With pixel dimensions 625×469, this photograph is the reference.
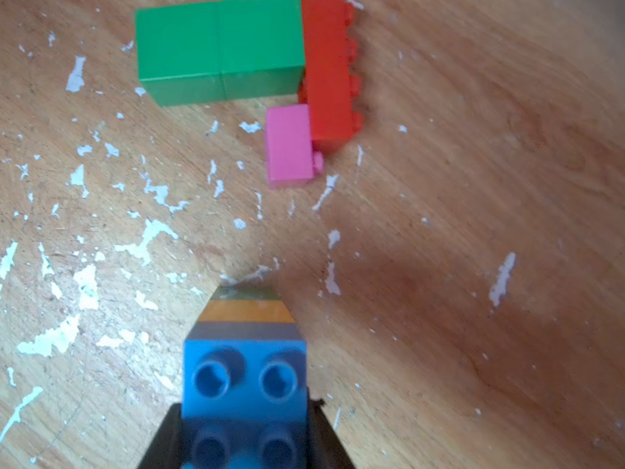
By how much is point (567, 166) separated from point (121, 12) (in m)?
0.252

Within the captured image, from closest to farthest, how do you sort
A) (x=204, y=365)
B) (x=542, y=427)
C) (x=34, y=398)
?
1. (x=204, y=365)
2. (x=34, y=398)
3. (x=542, y=427)

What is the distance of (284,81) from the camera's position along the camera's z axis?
0.164 m

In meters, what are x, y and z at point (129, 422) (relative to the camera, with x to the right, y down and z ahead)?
(-0.098, 0.095, 0.161)

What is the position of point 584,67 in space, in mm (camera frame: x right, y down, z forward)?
(140, -82, 207)

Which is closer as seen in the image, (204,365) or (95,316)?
(204,365)

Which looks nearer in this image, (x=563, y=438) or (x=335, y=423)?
(x=335, y=423)

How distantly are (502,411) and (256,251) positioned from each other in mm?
151

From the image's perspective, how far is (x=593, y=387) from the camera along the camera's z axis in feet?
0.674

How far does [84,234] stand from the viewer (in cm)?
15.8

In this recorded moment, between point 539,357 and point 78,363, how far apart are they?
0.245 metres

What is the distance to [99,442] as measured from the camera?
0.158 m

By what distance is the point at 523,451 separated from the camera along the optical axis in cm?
19.8

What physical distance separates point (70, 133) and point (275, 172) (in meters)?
0.117

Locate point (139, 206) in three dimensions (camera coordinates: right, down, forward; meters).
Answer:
(-0.094, -0.014, 0.164)

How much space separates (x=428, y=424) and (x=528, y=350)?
0.210 ft

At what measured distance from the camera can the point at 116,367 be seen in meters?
0.160

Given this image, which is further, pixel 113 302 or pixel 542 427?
pixel 542 427

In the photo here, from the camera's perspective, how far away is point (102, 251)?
160 mm

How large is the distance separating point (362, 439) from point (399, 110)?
0.539ft

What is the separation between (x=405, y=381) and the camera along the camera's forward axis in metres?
0.188

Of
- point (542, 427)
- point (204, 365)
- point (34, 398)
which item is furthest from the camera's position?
point (542, 427)

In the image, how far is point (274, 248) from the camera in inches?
6.96
